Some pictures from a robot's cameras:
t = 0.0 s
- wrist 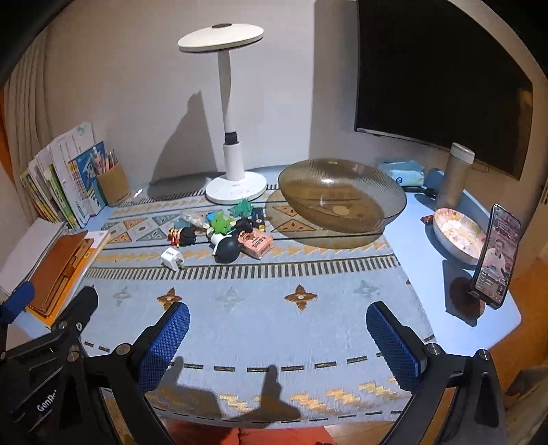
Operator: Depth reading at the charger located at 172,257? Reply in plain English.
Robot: The depth of the charger located at 172,257 is 318 mm.
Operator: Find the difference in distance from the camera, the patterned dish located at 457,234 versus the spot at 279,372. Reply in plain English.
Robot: The offset in depth of the patterned dish located at 457,234 relative to the spot at 279,372 is 160 mm.
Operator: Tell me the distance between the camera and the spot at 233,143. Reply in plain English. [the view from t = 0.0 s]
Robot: From the lens, the spot at 233,143 is about 474 mm away.
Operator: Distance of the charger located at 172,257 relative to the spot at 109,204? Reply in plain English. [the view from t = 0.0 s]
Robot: The direct distance between the spot at 109,204 and the charger located at 172,257 works out to 442 mm.
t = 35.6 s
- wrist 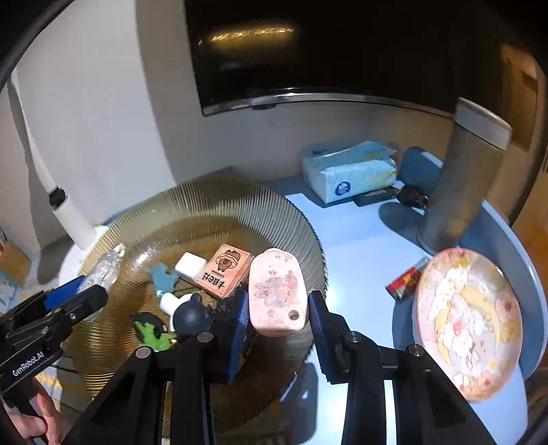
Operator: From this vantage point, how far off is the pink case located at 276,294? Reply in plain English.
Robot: The pink case located at 276,294 is at a depth of 124 mm.
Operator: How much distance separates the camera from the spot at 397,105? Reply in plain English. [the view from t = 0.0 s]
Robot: The distance between the camera and the spot at 397,105 comes out to 372 mm.
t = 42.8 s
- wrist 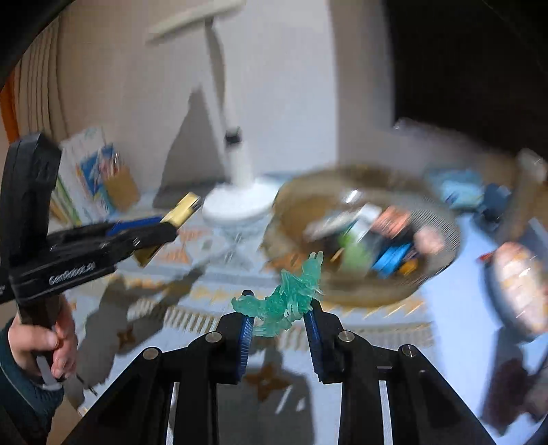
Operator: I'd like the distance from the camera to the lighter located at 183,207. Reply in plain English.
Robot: From the viewpoint of this photo, the lighter located at 183,207 is 174 mm away.
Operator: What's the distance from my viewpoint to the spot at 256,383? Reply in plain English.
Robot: Seen from the camera, the spot at 256,383 lies at a depth of 172 mm.
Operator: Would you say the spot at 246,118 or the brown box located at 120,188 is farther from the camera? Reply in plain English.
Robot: Between the spot at 246,118 and the brown box located at 120,188, the object deeper in the scene is the brown box located at 120,188.
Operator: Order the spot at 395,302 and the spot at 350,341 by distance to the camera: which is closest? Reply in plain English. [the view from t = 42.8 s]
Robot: Of the spot at 395,302 and the spot at 350,341, the lower depth value goes to the spot at 350,341.
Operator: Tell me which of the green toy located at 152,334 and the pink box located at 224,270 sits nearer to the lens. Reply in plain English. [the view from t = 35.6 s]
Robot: Of the green toy located at 152,334 and the pink box located at 224,270, nearest the camera position is the green toy.
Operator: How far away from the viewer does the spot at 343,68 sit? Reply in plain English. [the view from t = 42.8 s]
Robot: The distance between the camera and the spot at 343,68 comes out to 295 mm.
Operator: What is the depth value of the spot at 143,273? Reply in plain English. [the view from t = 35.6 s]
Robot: Relative to the camera, the spot at 143,273 sits at a depth of 236 mm.
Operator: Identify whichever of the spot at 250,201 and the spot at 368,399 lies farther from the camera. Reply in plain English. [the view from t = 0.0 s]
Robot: As for the spot at 250,201 and the spot at 368,399, the farther away is the spot at 250,201.
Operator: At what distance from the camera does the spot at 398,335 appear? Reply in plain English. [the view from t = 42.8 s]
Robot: The spot at 398,335 lies at roughly 186 mm from the camera.
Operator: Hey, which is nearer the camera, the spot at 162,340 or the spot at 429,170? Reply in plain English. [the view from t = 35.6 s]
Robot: Depth-wise, of the spot at 162,340 and the spot at 429,170, the nearer is the spot at 162,340.
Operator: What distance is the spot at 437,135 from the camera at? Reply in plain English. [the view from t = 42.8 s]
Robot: The distance from the camera to the spot at 437,135 is 327 mm.
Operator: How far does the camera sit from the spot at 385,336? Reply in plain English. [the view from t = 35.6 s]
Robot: The spot at 385,336 sits 175 mm from the camera.
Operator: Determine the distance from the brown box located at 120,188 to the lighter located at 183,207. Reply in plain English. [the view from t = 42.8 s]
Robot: The brown box located at 120,188 and the lighter located at 183,207 are 504 mm apart.
